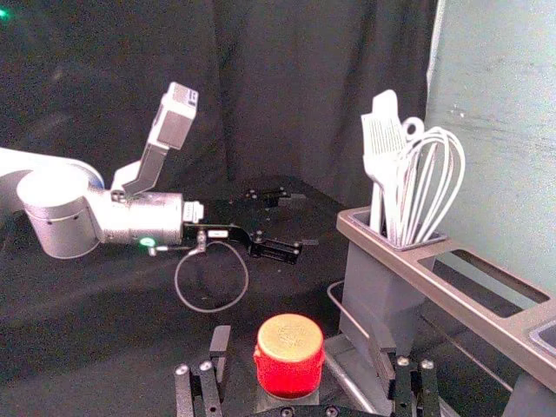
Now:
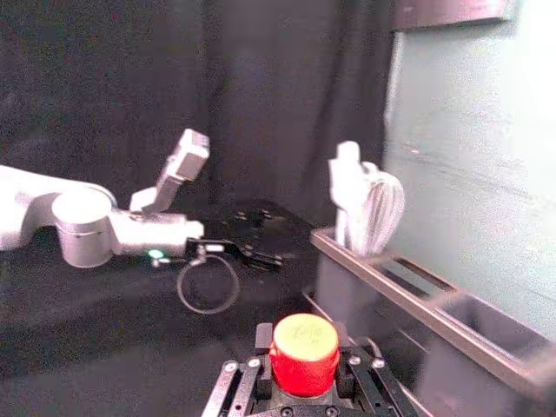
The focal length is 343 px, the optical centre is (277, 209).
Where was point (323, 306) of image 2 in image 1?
[349, 306]
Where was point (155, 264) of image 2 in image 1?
[152, 253]
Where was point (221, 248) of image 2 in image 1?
[226, 234]
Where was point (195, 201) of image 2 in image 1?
[210, 180]
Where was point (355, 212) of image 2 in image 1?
[394, 185]
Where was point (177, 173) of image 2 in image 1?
[159, 140]
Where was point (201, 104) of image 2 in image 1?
[211, 71]
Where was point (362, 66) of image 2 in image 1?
[398, 16]
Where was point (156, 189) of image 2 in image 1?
[140, 163]
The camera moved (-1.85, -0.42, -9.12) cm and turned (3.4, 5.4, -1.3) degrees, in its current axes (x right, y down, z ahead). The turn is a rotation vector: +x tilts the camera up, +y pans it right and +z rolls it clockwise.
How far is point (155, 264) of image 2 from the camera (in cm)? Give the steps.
In image 1: (152, 253)
Lens distortion: small
Without the rotation = (152, 253) rotated by (-3.4, -5.4, 1.3) degrees = (111, 273)
Parallax in x = 111 − 155 = -44 px
Pixels from centre = 111 − 277 = -166 px
Depth = (focal length × move right − pixels from centre × move ahead) ÷ parallax = (343 × (-1.85) − (-166) × (-9.12)) ÷ (-44) = (-634.55 − 1513.92) ÷ (-44) = -2148.47 ÷ (-44) = 48.8 cm
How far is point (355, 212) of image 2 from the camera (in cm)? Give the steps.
In image 1: (394, 185)
Lens distortion: small
Without the rotation = (394, 185) rotated by (-3.4, -5.4, 1.3) degrees = (359, 208)
Parallax in x = 359 − 355 = 4 px, too small to triangulate
Depth by eye ≈ 34.8 cm
